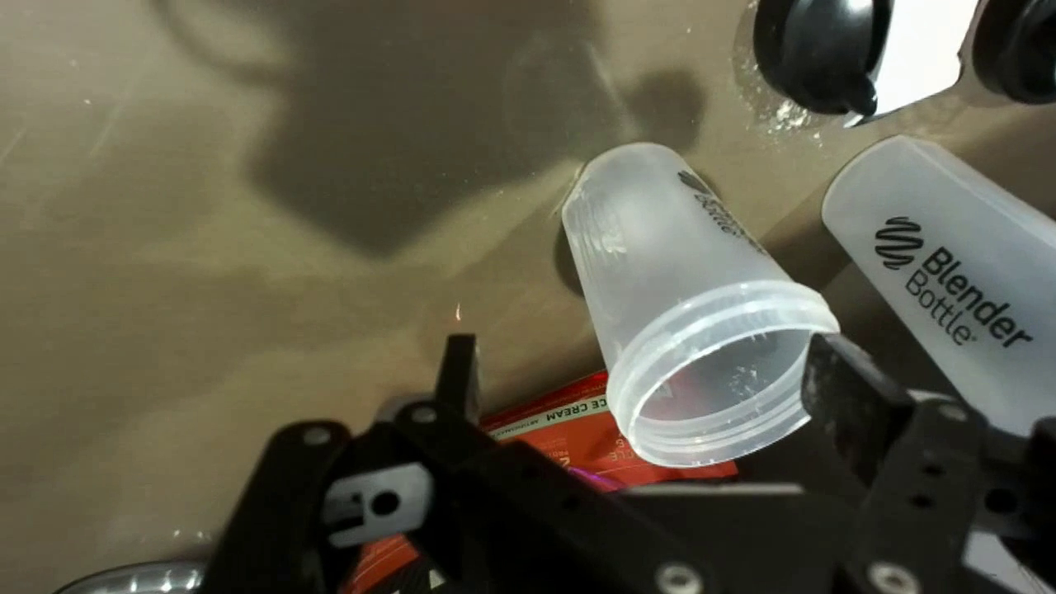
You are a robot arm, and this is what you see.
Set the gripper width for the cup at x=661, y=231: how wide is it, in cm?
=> 7.7
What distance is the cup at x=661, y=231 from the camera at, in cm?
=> 24.6
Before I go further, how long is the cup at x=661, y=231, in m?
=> 0.147
